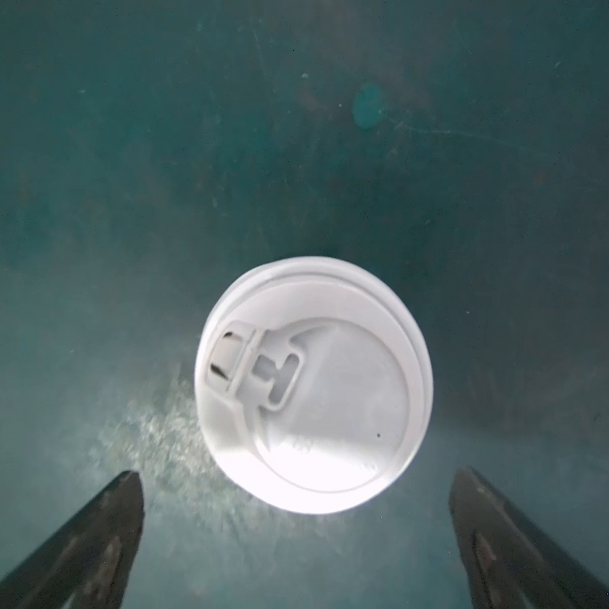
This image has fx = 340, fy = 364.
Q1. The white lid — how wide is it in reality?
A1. 8.1 cm

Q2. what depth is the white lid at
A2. 11.7 cm

